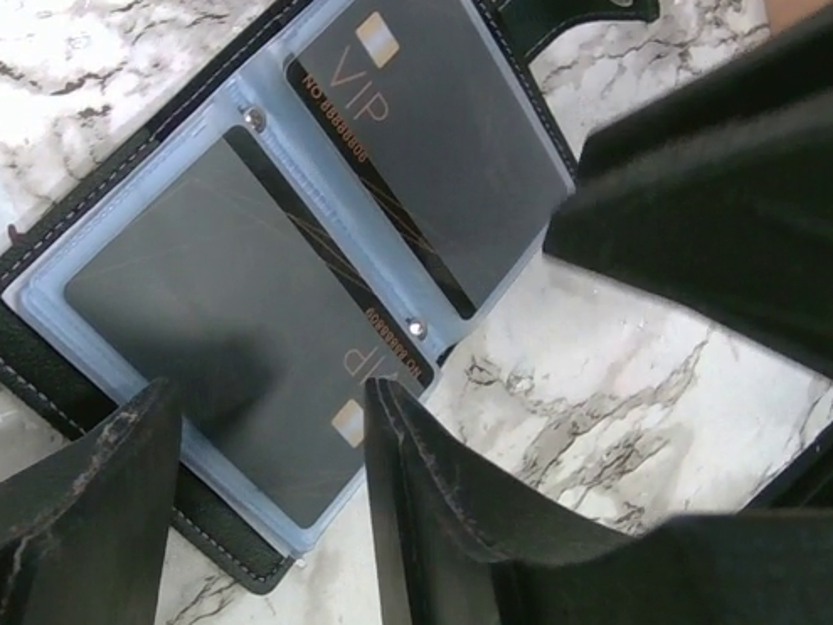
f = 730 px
Question: Could you tell me how far to the left or right the card holder at x=554, y=0 is from the fingers? Tell me briefly.
Answer: Something like 2.9in to the right.

Question: How far must I translate sideways so my jaws align with the dark VIP card at x=396, y=76? Tell me briefly.
Answer: About 1.1in to the right, I think.

Question: please estimate depth for the card holder at x=554, y=0
Tell me briefly.
Answer: Maybe 7.7in.

Question: For this image, determine the depth of the dark VIP card at x=396, y=76. Tell me briefly.
Answer: Depth: 7.1in.

